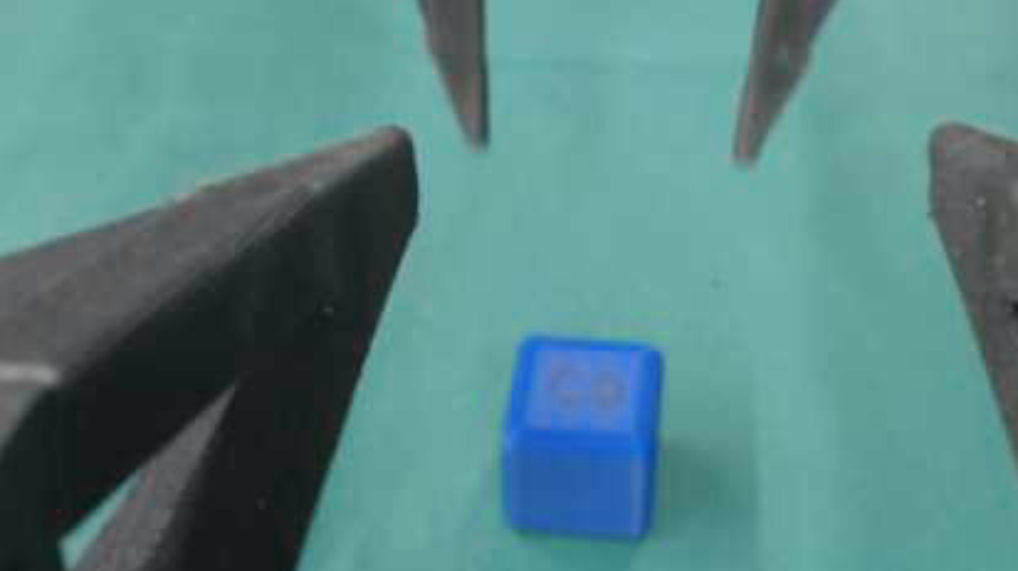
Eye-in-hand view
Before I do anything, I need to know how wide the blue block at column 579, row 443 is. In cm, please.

3.8 cm

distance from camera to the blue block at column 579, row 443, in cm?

40.1 cm

